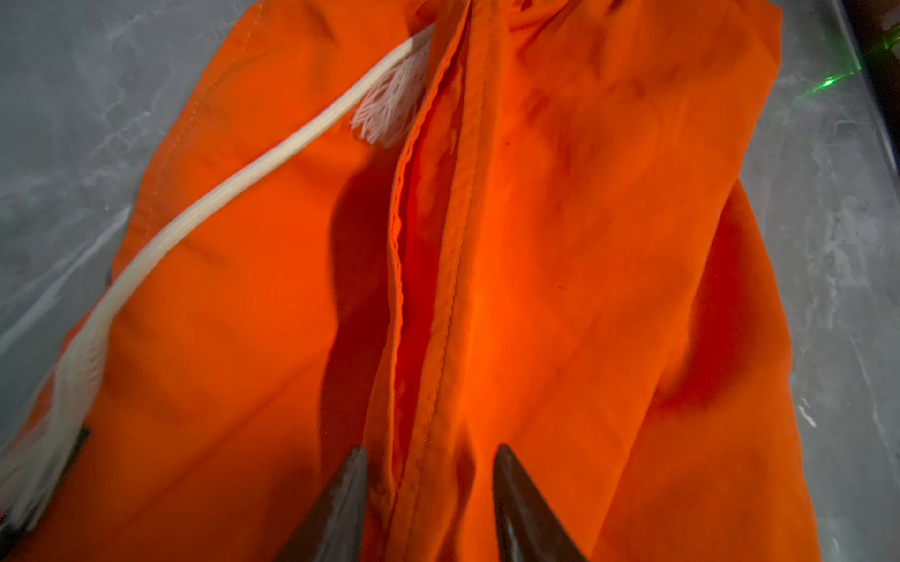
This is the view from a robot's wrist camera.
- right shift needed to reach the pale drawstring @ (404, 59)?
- no
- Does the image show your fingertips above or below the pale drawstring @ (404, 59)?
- below
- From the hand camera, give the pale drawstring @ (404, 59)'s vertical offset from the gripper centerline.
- up: 10.9cm
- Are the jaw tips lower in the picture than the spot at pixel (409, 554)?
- no
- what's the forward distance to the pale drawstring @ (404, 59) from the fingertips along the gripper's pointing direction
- around 10.6cm
